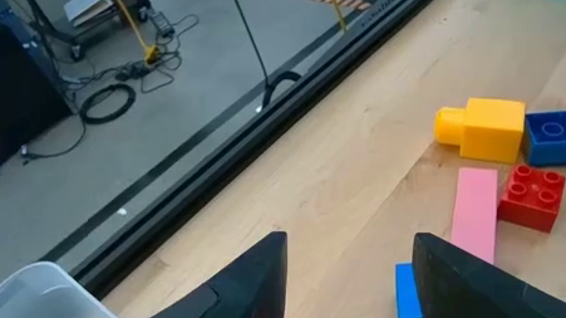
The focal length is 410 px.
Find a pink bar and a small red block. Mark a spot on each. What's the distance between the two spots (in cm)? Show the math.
Pink bar: at (477, 186), depth ≈ 25.6 cm
Small red block: at (530, 200), depth ≈ 24.1 cm
Offset in the image plane ≈ 2.7 cm
Depth offset = 25.6 − 24.1 = 1.5 cm
Distance = √(offset in the image plane² + depth offset²) = √(2.7² + 1.5²) = 3.1 cm
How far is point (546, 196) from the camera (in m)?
0.240
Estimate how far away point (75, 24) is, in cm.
253.7
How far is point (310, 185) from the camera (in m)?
0.303
